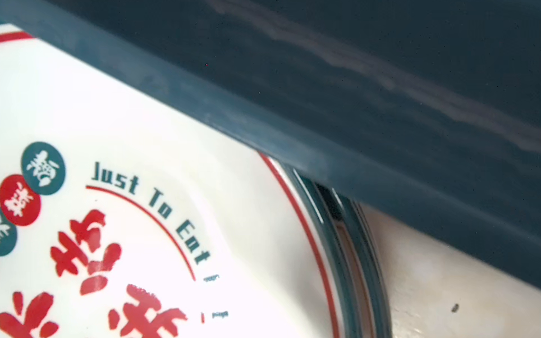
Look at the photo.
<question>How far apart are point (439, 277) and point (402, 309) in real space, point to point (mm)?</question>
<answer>18</answer>
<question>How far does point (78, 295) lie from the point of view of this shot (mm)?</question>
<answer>145</answer>
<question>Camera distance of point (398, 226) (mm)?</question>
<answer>133</answer>
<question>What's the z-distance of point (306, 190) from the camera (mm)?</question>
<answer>104</answer>
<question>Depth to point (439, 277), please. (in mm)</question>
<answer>131</answer>
